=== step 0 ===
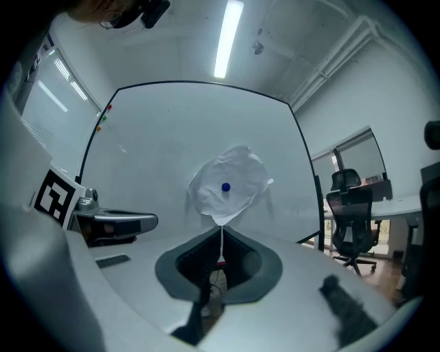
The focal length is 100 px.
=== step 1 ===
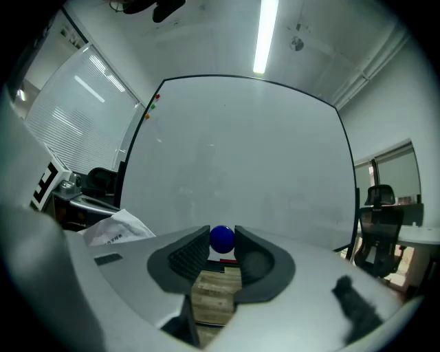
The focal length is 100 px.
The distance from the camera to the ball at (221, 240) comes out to 10.6 cm.
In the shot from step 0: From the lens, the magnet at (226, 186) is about 35.4 cm away.
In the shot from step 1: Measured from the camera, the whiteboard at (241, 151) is 36.2 cm away.
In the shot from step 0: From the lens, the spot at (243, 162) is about 38.5 cm away.
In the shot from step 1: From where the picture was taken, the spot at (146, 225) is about 31.6 cm away.
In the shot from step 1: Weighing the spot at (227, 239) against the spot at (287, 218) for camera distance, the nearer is the spot at (227, 239).
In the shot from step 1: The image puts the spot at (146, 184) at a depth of 34.6 cm.
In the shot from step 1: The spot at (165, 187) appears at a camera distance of 34.3 cm.
